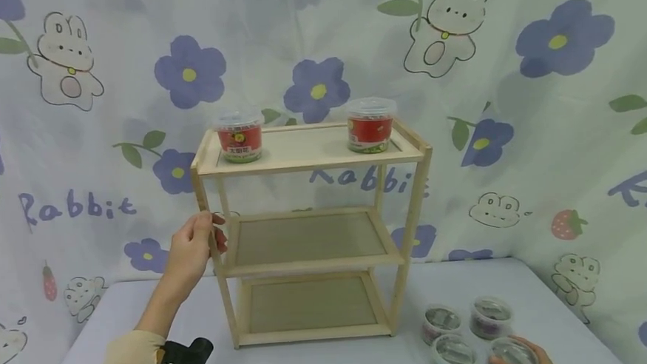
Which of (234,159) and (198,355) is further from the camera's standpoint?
(234,159)

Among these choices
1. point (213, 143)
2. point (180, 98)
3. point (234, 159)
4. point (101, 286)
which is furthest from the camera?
point (101, 286)

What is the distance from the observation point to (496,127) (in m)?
0.70

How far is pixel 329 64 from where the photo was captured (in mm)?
591

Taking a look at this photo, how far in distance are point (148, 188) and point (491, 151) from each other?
2.265ft

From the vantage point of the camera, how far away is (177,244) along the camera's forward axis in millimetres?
423

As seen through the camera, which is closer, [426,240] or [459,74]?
[459,74]

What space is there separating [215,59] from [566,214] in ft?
2.40

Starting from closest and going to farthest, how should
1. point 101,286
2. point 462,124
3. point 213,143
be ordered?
point 213,143 → point 462,124 → point 101,286

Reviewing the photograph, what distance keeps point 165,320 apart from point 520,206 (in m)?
0.71

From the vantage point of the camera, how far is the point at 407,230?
53.6 centimetres

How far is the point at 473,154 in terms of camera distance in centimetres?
73.5

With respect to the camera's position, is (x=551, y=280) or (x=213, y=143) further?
(x=551, y=280)

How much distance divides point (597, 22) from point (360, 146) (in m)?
0.42

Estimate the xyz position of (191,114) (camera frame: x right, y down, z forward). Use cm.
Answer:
(-23.4, -13.2, 59.6)

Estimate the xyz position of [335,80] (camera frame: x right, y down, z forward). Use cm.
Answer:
(1.9, -18.9, 60.5)

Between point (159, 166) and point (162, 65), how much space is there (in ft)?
0.70

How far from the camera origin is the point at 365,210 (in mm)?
719

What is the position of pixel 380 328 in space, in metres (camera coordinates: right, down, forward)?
(0.108, 0.314, 0.661)

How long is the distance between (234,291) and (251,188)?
0.907ft

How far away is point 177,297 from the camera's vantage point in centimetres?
37.9

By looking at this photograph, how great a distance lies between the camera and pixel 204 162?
45.1 centimetres

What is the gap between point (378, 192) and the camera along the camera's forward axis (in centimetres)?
67.7
